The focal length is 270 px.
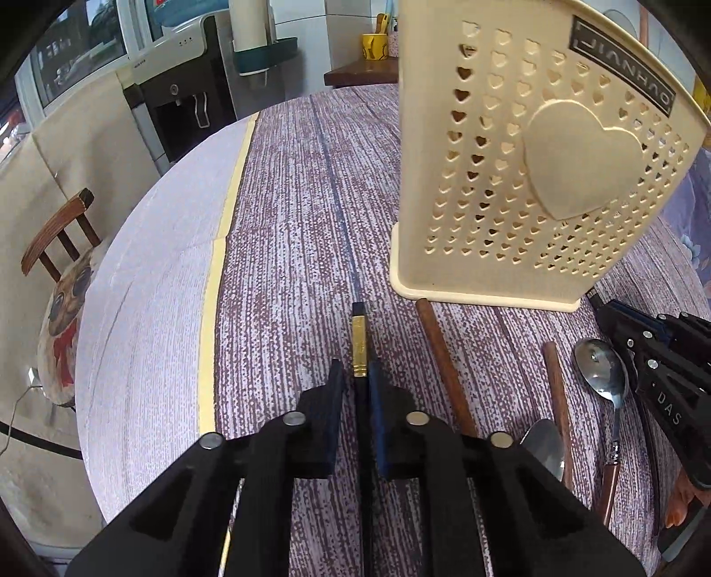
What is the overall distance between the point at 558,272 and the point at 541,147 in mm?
78

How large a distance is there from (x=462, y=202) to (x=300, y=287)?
102 mm

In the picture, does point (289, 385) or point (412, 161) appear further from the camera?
point (289, 385)

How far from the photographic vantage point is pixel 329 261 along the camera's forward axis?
0.547ft

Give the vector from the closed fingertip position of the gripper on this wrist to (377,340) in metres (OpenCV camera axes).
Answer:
(0.011, -0.013, 0.007)

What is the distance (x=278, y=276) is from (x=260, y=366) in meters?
0.057

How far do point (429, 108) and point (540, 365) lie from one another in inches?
5.35

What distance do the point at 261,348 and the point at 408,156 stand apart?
115 mm

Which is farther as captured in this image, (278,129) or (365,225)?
(278,129)

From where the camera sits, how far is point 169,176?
0.841 feet

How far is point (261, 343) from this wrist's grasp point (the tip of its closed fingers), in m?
0.053

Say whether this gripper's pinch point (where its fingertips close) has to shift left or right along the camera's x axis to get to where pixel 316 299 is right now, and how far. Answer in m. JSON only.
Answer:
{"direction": "left", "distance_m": 0.022}

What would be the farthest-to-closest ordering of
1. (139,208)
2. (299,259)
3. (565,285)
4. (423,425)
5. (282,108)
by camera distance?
(282,108)
(139,208)
(299,259)
(565,285)
(423,425)

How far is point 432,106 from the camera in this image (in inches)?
2.42

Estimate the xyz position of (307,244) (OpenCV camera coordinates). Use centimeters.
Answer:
(-3.2, -3.5, 17.6)

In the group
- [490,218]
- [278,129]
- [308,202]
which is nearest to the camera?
[490,218]

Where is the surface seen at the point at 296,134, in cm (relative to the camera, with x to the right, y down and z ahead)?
(-7.0, -19.2, 27.4)

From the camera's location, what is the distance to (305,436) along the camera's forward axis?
7.3cm

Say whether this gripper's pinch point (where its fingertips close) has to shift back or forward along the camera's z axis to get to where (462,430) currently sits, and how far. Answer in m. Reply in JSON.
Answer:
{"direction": "back", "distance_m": 0.021}

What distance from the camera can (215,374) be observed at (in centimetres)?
13.0

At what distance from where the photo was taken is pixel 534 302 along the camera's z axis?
13.9cm

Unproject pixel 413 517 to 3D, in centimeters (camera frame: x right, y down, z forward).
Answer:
(2.5, 9.8, 9.0)

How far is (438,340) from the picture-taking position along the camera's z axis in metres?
0.133

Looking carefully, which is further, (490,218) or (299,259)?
(299,259)

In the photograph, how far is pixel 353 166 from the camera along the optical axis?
0.226 metres

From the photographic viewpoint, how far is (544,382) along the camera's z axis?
11.7cm

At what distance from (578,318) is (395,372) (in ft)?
0.426
